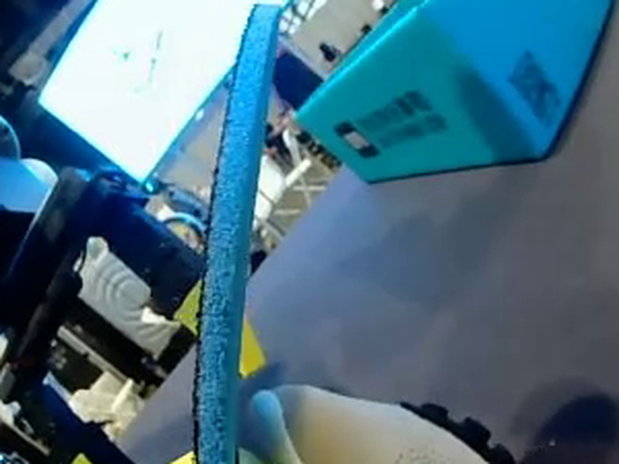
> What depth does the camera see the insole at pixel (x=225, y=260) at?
81 millimeters
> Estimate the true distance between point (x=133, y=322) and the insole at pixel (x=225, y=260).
3118 millimeters
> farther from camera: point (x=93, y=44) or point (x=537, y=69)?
point (x=93, y=44)
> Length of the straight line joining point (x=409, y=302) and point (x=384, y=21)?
492 millimeters
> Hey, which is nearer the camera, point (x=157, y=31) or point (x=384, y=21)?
point (x=384, y=21)
